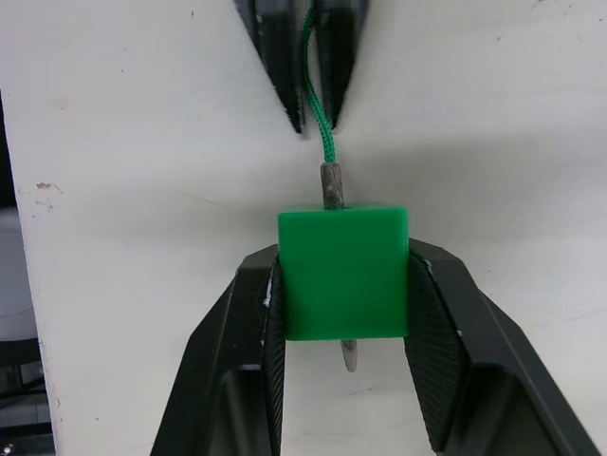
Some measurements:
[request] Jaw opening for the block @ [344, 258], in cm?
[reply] 2.6 centimeters.
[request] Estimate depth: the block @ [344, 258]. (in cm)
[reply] 7.9 centimeters.
